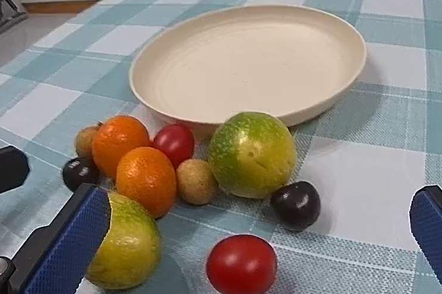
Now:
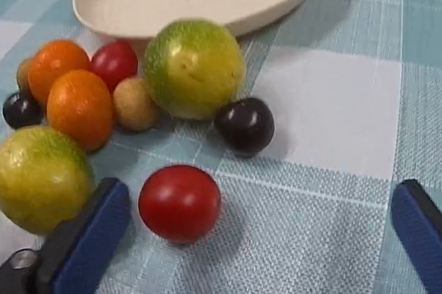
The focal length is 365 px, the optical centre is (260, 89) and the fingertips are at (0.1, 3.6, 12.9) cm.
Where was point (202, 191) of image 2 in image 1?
[263, 258]
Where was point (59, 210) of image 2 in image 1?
[134, 267]
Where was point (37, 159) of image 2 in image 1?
[117, 222]
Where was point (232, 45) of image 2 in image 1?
[288, 137]
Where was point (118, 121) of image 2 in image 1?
[181, 195]
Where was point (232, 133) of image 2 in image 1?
[285, 211]
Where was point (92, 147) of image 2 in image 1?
[157, 216]
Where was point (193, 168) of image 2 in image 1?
[256, 238]
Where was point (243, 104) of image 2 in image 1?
[297, 187]
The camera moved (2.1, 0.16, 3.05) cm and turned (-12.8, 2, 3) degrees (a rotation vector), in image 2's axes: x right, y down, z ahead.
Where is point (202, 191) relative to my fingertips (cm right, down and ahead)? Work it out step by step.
Same point in image 1: (263, 258)
Lens distortion: too large to triangulate
Depth ≈ 12.8 cm
Right of the camera = (x - centre x) · depth / focal length = (202 - 260) · 12.8 / 365 = -2.0 cm
Down from the camera = (y - centre y) · depth / focal length = (191 - 89) · 12.8 / 365 = 3.6 cm
From the fingertips = (right, down, depth) - fingertips = (-2.0, 3.6, 12.8) - (0.1, 3.6, 12.9) = (-2.1, 0.0, -0.1) cm
Between the fingers? maybe
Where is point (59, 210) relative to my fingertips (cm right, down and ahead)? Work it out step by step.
Same point in image 1: (134, 267)
Lens distortion: too large to triangulate
Depth ≈ 12.0 cm
Right of the camera ≈ -7.8 cm
Down from the camera ≈ 4.7 cm
From the fingertips = (right, down, depth) - fingertips = (-7.8, 4.7, 12.0) - (0.1, 3.6, 12.9) = (-7.9, 1.1, -0.9) cm
Between the fingers? no
